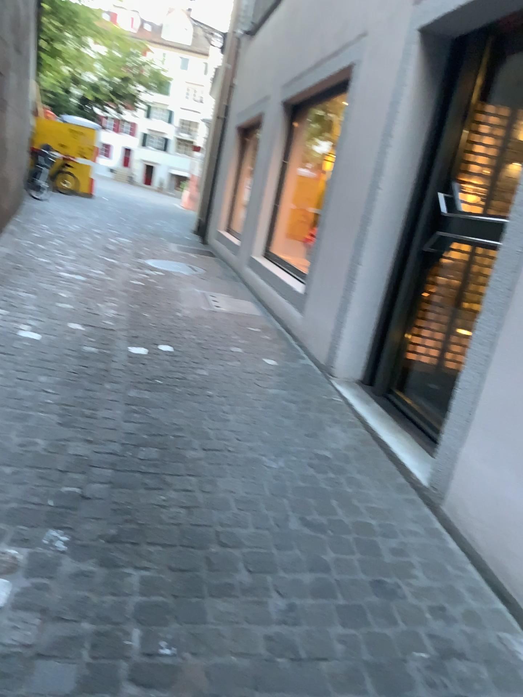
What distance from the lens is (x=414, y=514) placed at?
2.31 metres

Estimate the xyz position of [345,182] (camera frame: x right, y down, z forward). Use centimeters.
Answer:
(61, -113, 411)

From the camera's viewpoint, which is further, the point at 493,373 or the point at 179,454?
the point at 179,454

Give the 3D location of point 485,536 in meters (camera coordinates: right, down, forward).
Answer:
(0.78, 0.68, 2.01)

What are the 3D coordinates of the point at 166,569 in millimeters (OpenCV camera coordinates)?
(-285, 691, 1748)

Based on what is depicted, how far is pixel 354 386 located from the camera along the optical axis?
362cm

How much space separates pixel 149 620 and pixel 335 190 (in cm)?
352

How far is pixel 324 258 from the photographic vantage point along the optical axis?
14.2 feet

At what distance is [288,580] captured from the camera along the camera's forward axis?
1.79 m

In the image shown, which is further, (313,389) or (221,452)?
(313,389)

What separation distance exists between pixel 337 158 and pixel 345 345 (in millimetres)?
1663

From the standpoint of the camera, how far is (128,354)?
362 cm

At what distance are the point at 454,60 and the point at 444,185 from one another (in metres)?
0.68

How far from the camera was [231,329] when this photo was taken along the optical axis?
467cm

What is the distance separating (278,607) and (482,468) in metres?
0.91

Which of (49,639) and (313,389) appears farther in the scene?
(313,389)

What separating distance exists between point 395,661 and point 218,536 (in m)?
0.67

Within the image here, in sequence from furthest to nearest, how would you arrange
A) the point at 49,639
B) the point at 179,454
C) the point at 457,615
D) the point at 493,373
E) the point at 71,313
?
the point at 71,313
the point at 179,454
the point at 493,373
the point at 457,615
the point at 49,639

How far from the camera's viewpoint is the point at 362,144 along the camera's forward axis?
3.83 m

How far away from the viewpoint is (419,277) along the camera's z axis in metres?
3.33

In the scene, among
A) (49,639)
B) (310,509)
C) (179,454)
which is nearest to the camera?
(49,639)

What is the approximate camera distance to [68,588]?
1.61 metres

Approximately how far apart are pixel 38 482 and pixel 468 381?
165 cm
